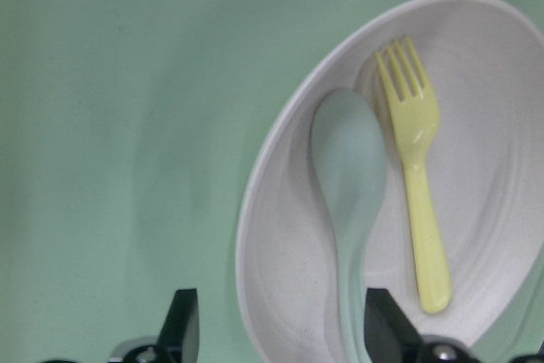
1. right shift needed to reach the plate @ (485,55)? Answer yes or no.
Yes.
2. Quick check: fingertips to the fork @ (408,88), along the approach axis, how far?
54 millimeters.
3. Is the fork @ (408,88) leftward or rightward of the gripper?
Right.
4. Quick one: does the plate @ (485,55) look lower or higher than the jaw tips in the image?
Higher.
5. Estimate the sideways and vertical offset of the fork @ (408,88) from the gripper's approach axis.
56 millimeters right, 79 millimeters up.
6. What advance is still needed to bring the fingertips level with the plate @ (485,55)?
78 millimeters.
